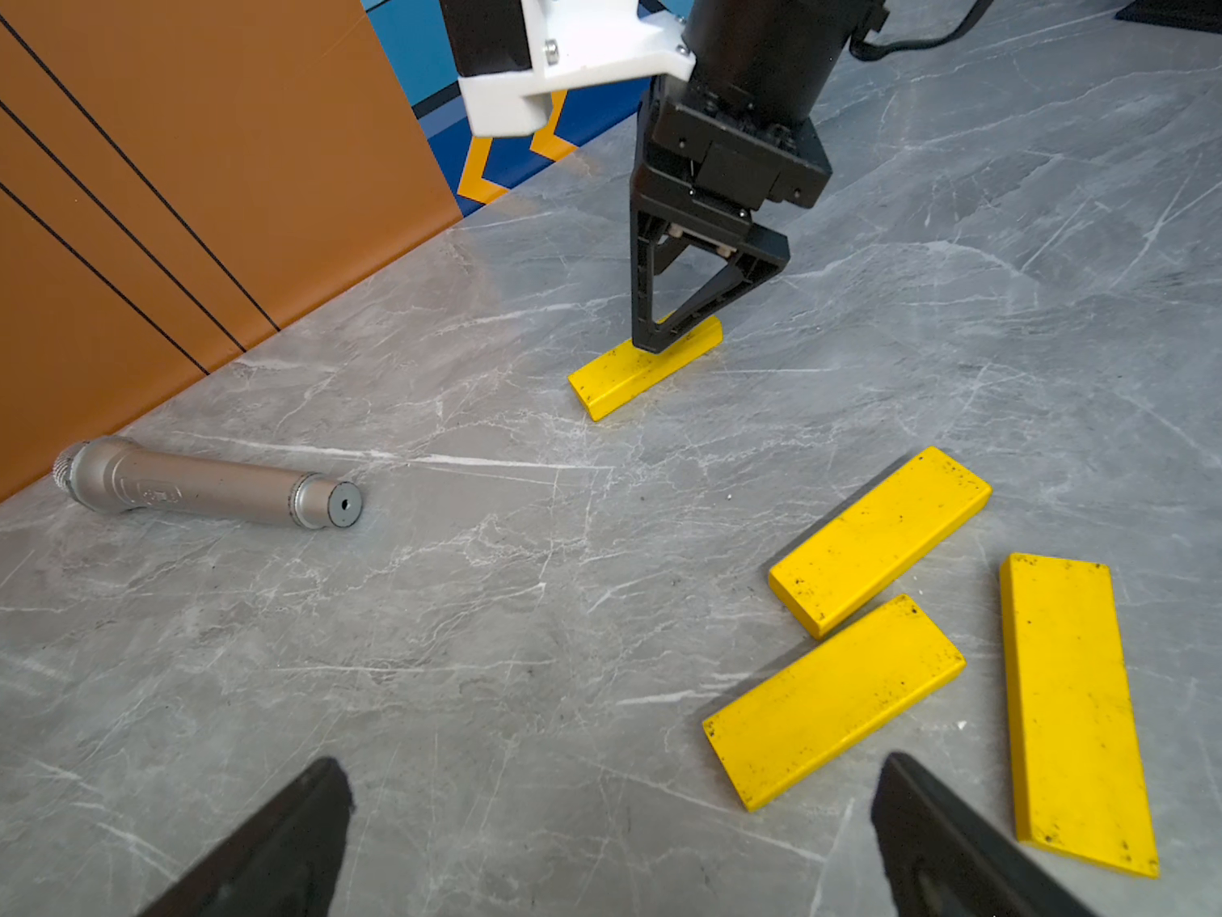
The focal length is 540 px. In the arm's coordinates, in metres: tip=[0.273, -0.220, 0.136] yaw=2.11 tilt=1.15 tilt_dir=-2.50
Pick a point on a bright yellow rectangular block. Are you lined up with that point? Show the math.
Bright yellow rectangular block: at (849, 560)
Going straight down, the gripper lands at: (697, 855)
Gap right in the picture ≈ 0.072 m
Gap up in the picture ≈ 0.090 m
Picture right, in the arm's axes = (cos(yaw), sin(yaw)) = (cos(2.11), sin(2.11)) = (-0.513, 0.858)
Picture up, in the arm's axes = (-sin(yaw), cos(yaw)) = (-0.858, -0.513)
Move = gap right * picture right + gap up * picture up = 0.072 * (-0.513, 0.858) + 0.090 * (-0.858, -0.513) = (-0.114, 0.016) m
Target = tip + move = (0.273, -0.220) + (-0.114, 0.016) = (0.159, -0.204) m
Length of the move = sqrt((-0.114)^2 + 0.016^2) = 0.115 m
Lined up (within 0.02 m)? 0.115 >= 0.02, so no
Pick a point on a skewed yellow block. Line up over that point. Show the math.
Skewed yellow block: at (623, 372)
Going straight down, the gripper lands at: (697, 855)
Gap right in the picture ≈ -0.019 m
Gap up in the picture ≈ 0.215 m
Picture right, in the arm's axes = (cos(yaw), sin(yaw)) = (cos(2.11), sin(2.11)) = (-0.513, 0.858)
Picture up, in the arm's axes = (-sin(yaw), cos(yaw)) = (-0.858, -0.513)
Move = gap right * picture right + gap up * picture up = -0.019 * (-0.513, 0.858) + 0.215 * (-0.858, -0.513) = (-0.175, -0.127) m
Target = tip + move = (0.273, -0.220) + (-0.175, -0.127) = (0.098, -0.347) m
Length of the move = sqrt((-0.175)^2 + (-0.127)^2) = 0.216 m
Already lined up (within 0.02 m)? 0.216 >= 0.02, so no
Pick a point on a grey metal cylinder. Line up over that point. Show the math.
Grey metal cylinder: at (116, 476)
Going straight down, the gripper lands at: (697, 855)
Gap right in the picture ≈ -0.350 m
Gap up in the picture ≈ 0.198 m
Picture right, in the arm's axes = (cos(yaw), sin(yaw)) = (cos(2.11), sin(2.11)) = (-0.513, 0.858)
Picture up, in the arm's axes = (-sin(yaw), cos(yaw)) = (-0.858, -0.513)
Move = gap right * picture right + gap up * picture up = -0.350 * (-0.513, 0.858) + 0.198 * (-0.858, -0.513) = (0.010, -0.402) m
Target = tip + move = (0.273, -0.220) + (0.010, -0.402) = (0.283, -0.622) m
Length of the move = sqrt(0.010^2 + (-0.402)^2) = 0.402 m
Already lined up (within 0.02 m)? 0.402 >= 0.02, so no
